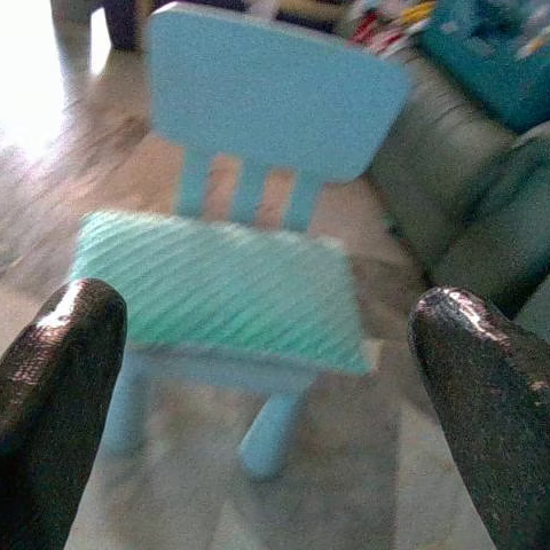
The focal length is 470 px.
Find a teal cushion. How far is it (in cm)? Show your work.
Pixel: (242, 291)
Edge pixels: (72, 271), (355, 305)
Size in pixels = sqrt((355 - 72)^2 + (305 - 271)^2) = 285 px
Physical size ≈ 40.7 cm
Distance = focal length * physical size / size in pixels = 470 * 40.7 / 285 = 67.1 cm
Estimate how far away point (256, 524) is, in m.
0.82
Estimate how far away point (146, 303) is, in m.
0.61
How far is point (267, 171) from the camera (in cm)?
74.9
